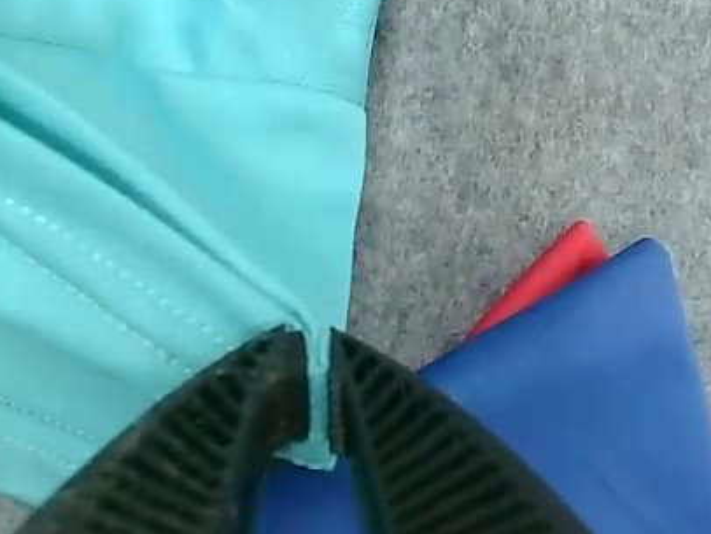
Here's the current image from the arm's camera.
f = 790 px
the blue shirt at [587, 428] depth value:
20 centimeters
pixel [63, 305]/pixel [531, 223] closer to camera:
pixel [63, 305]
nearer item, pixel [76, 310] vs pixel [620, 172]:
pixel [76, 310]
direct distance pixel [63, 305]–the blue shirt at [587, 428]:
13 centimeters
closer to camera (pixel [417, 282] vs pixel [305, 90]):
pixel [305, 90]
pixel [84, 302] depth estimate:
15 centimeters
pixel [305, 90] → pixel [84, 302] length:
6 centimeters
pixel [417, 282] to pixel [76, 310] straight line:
9 centimeters
